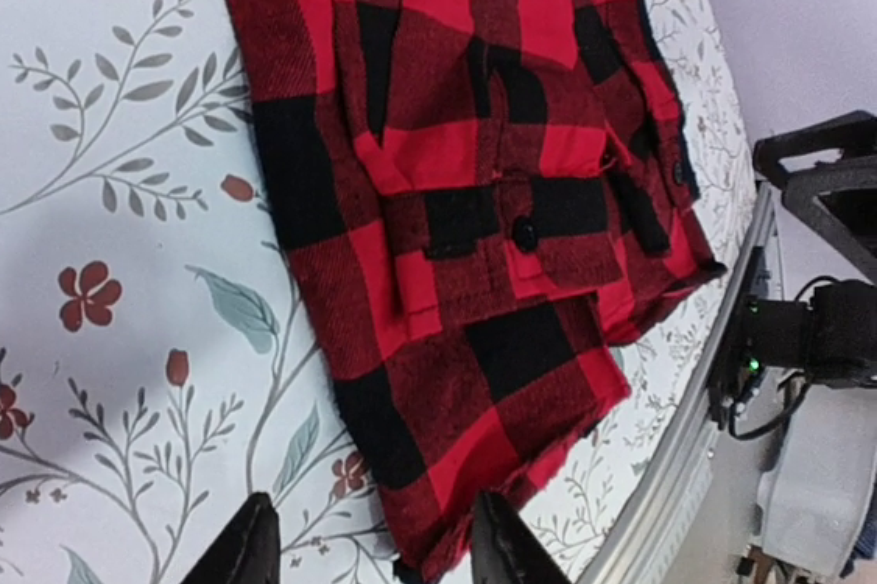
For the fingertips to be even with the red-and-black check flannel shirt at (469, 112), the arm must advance 3.8 inches.
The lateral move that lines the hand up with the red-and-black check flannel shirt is 1.1 inches right.
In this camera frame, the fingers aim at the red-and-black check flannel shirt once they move up.
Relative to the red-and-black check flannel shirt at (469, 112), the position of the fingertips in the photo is lower.
